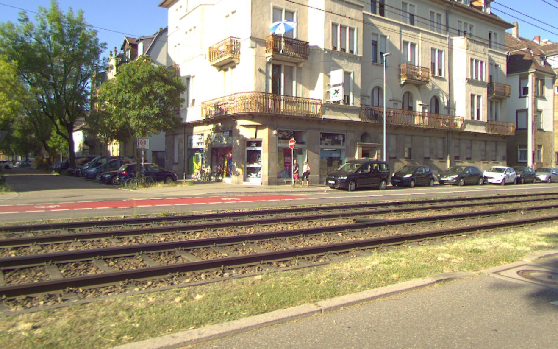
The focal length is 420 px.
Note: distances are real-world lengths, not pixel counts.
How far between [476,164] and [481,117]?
14.7 ft

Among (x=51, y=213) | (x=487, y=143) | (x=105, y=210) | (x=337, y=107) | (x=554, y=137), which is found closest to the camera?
(x=51, y=213)

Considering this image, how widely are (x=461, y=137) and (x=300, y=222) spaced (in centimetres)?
3510

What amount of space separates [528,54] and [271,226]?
5167 centimetres

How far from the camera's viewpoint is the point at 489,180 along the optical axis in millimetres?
35043

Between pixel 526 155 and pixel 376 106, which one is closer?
pixel 376 106

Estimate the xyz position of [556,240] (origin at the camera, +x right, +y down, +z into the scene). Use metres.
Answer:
(5.10, 1.15, 8.15)

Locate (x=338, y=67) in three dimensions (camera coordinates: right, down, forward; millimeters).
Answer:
(4240, -7383, 29897)

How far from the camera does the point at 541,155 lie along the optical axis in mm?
51027

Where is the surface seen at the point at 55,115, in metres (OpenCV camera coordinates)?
(-26.86, -6.70, 48.14)

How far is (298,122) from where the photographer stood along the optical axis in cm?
2889

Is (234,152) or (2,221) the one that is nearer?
(2,221)

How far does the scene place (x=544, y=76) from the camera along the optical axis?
5122 centimetres

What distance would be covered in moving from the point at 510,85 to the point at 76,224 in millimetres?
53465

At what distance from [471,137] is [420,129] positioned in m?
8.16

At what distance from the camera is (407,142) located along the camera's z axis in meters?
36.4

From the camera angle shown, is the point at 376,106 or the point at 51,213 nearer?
the point at 51,213

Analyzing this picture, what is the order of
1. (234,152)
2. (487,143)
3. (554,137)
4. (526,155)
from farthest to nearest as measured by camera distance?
1. (554,137)
2. (487,143)
3. (526,155)
4. (234,152)

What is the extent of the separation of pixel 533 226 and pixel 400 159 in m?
26.3

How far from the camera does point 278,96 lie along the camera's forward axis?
87.9ft

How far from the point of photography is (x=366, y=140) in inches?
1316

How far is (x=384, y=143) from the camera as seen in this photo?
34.3 metres

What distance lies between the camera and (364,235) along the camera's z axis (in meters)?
9.10
